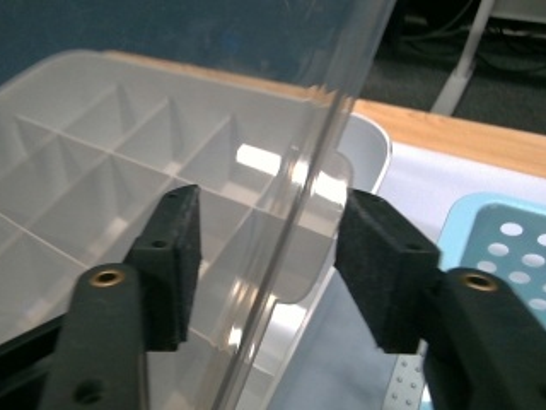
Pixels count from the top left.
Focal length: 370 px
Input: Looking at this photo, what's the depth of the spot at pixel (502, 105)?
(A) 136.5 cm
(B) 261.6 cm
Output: A
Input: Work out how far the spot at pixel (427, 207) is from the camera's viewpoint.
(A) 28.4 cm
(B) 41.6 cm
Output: A
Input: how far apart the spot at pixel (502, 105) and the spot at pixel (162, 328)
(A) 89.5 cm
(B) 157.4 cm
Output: B
